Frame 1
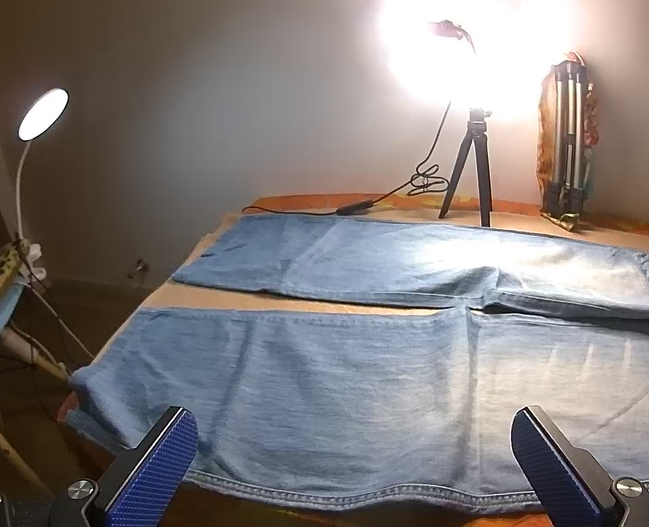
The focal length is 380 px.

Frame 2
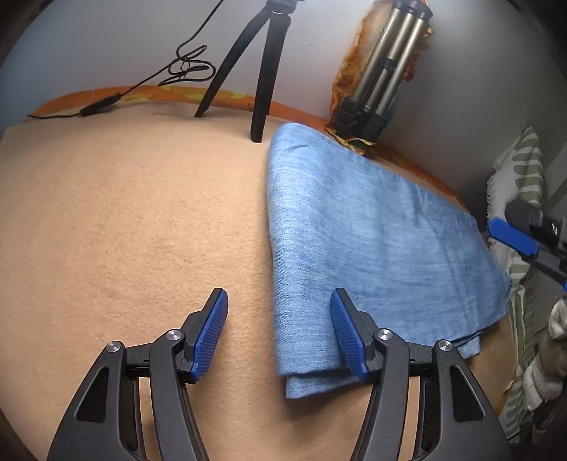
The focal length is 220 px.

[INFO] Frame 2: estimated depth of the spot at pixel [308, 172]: 178 millimeters.
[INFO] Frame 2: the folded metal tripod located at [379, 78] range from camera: 246 millimeters.
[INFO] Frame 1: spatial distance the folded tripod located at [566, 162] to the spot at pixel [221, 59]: 696 millimeters.
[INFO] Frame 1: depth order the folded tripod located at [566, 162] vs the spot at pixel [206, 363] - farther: The folded tripod located at [566, 162].
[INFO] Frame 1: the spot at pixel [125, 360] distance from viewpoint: 392 millimeters.
